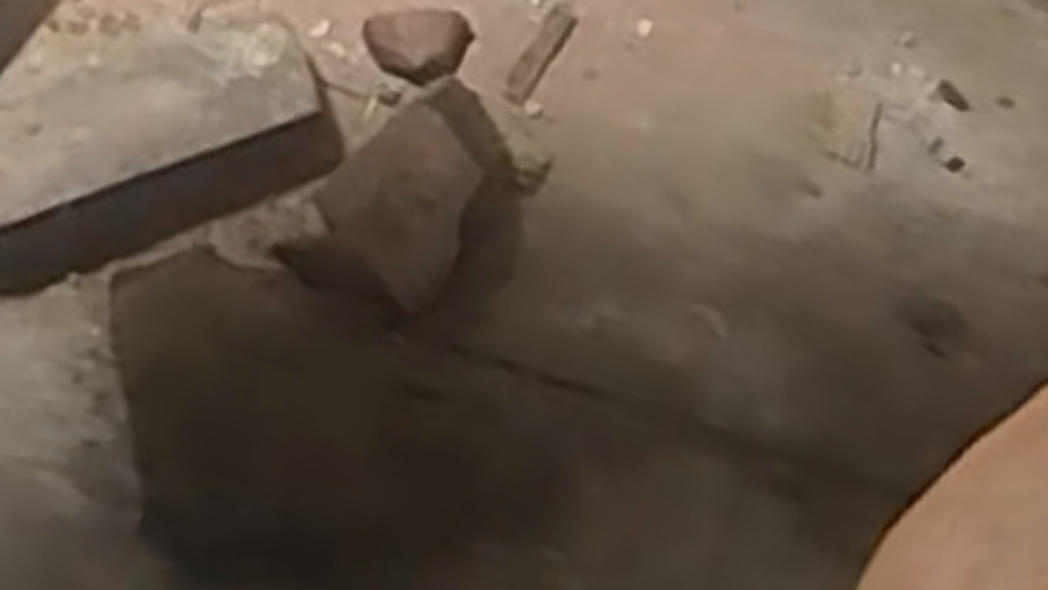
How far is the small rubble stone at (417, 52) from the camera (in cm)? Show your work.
Edge pixels: (361, 36), (474, 36)
Physical span: about 3.0 cm
Span in the image = 474 - 361 = 113 px
Focal length: about 1720 px
Depth = focal length * physical span / span in the image = 1720 * 3.0 / 113 = 45.7 cm
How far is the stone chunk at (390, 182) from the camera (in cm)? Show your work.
Edge pixels: (465, 85), (332, 289)
Physical span: about 6.1 cm
Span in the image = sqrt((465 - 332)^2 + (289 - 85)^2) = 244 px
Depth = focal length * physical span / span in the image = 1720 * 6.1 / 244 = 43.0 cm
